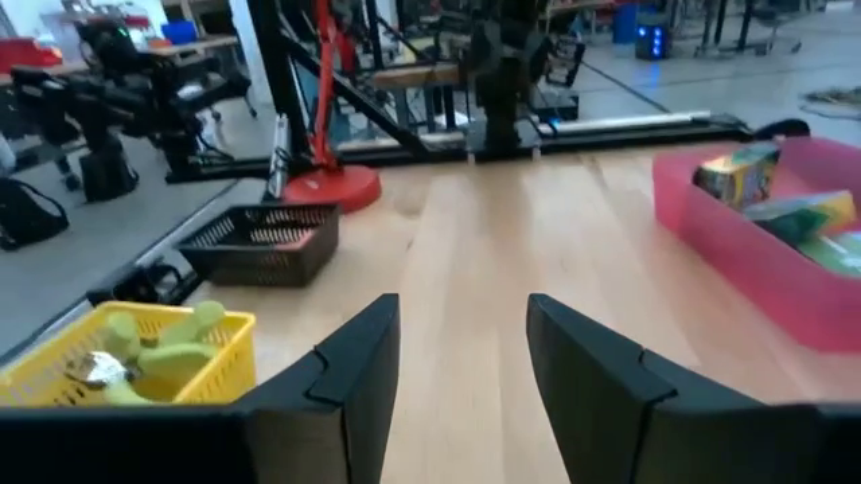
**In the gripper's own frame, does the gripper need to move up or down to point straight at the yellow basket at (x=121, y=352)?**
down

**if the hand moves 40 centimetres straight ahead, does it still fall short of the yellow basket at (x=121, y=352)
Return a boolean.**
false

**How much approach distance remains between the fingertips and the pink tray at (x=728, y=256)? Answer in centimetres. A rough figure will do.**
25

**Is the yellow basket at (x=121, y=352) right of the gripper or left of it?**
left

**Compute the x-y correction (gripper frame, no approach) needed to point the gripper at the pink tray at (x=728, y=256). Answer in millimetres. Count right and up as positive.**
248, -89

